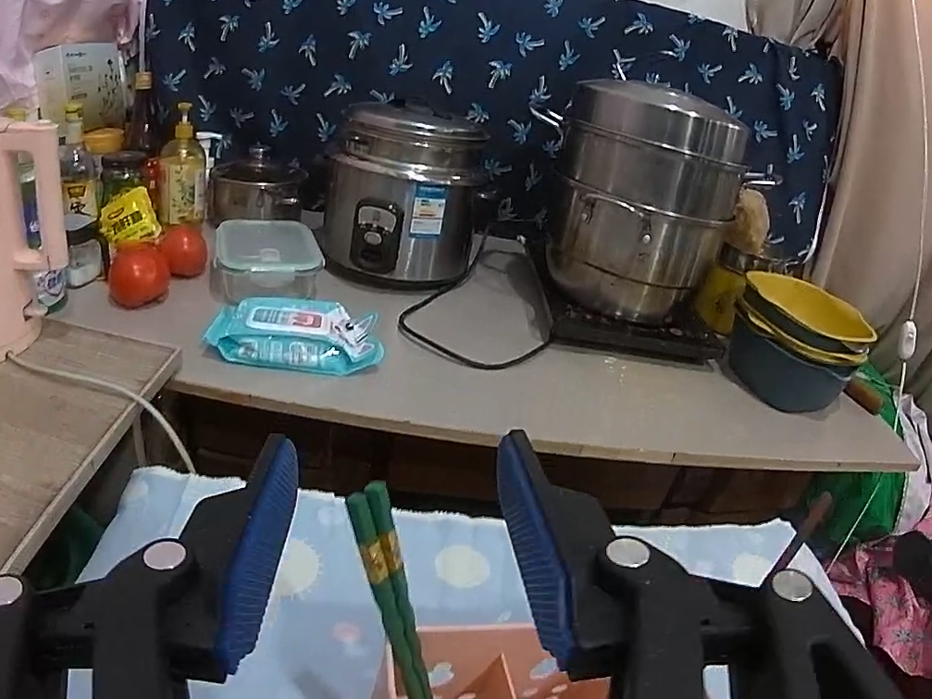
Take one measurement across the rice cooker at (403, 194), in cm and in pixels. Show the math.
True size ≈ 25.3 cm
Edges: (329, 186), (489, 205)
Apparent size = √((489 − 329)² + (205 − 186)²) = 161 px
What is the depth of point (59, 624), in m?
0.063
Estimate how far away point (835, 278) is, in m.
0.922
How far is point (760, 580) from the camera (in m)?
0.420
